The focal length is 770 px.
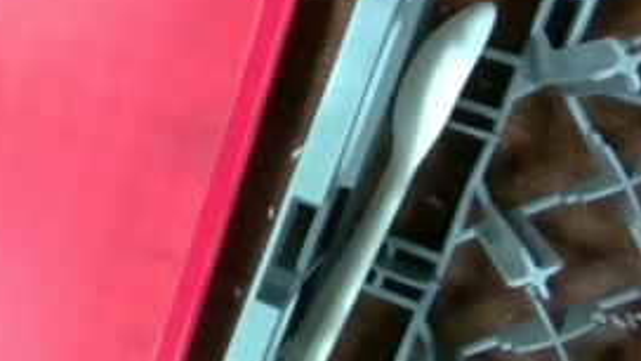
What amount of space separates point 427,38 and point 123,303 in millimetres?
157

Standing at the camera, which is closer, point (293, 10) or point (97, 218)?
point (293, 10)

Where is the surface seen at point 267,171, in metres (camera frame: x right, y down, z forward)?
(-0.021, -0.004, 0.297)

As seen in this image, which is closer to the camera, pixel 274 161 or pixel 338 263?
pixel 338 263

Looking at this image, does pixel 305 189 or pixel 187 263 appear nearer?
pixel 305 189

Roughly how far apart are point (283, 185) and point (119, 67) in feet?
0.263

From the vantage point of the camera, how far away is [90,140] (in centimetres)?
30.0

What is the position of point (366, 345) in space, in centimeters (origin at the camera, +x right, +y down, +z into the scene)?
(1.5, 6.1, 29.6)

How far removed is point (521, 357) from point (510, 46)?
0.109 meters

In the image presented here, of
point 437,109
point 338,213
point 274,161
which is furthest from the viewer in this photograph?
point 274,161

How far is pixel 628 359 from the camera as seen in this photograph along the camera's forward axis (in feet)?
0.953

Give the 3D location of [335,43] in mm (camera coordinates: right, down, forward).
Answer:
(5, -51, 289)

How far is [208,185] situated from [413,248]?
0.259 feet

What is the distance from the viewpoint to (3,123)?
0.303m

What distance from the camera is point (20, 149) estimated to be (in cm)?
30.4

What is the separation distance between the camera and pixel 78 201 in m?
0.304

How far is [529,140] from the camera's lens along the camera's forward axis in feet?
0.924

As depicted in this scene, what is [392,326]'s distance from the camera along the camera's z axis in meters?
0.294

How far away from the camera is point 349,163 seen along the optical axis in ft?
0.762

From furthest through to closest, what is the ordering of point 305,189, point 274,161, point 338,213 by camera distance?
1. point 274,161
2. point 338,213
3. point 305,189

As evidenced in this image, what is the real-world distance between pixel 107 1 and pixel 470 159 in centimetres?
14.9

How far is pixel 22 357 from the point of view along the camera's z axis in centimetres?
31.5

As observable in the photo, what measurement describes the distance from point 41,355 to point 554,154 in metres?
0.215
